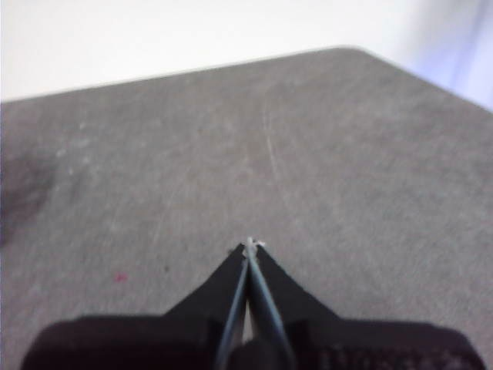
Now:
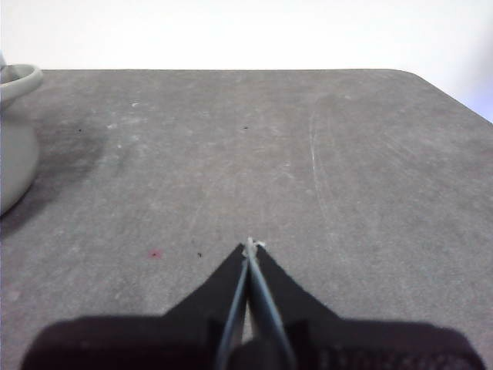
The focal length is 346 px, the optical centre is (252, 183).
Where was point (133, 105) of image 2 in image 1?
[81, 126]
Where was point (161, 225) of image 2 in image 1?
[123, 246]
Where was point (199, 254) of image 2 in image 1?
[166, 268]
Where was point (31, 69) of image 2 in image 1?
out of view
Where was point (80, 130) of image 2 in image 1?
[28, 162]
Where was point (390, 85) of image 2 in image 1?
[337, 64]
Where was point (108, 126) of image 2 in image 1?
[57, 153]
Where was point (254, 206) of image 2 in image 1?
[217, 208]
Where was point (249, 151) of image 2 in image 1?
[206, 153]
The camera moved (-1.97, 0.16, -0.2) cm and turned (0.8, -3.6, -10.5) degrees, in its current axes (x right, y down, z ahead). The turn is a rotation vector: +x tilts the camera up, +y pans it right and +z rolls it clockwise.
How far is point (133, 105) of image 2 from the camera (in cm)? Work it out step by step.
Match in image 1: (81, 126)
Lens distortion: small
With the camera's turn undone = (81, 126) rotated by (-0.8, 3.6, 10.5) degrees = (120, 105)
Parallax in x = 120 - 133 = -13 px
Pixels from centre = 120 - 252 = -132 px
Depth = (focal length * move right - pixels from centre * move ahead) / parallax = (346 * (-1.97) - (-132) * (-0.2)) / (-13) = (-681.62 - 26.4) / (-13) = -708.02 / (-13) = 54.5 cm
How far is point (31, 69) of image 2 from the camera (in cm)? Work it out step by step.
Match in image 1: out of view, so can't triangulate
Depth: about 29.4 cm
